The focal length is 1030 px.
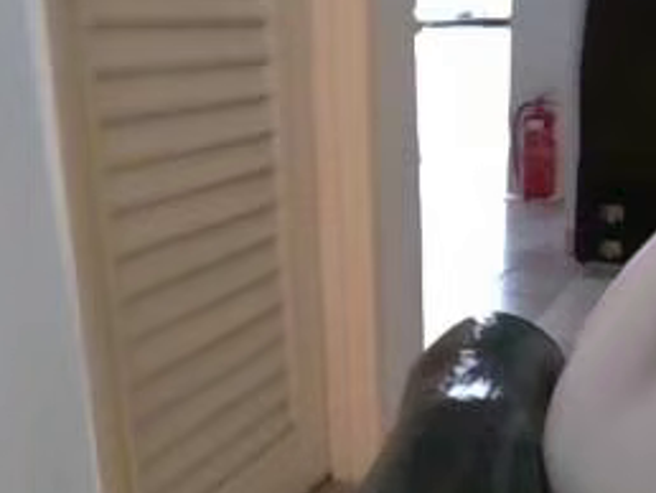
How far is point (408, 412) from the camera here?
7.7 cm

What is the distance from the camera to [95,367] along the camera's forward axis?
110.7 centimetres

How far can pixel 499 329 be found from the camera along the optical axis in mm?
84

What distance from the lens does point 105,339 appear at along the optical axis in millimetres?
1248

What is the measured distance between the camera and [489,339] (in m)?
0.083

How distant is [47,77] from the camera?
3.380 ft
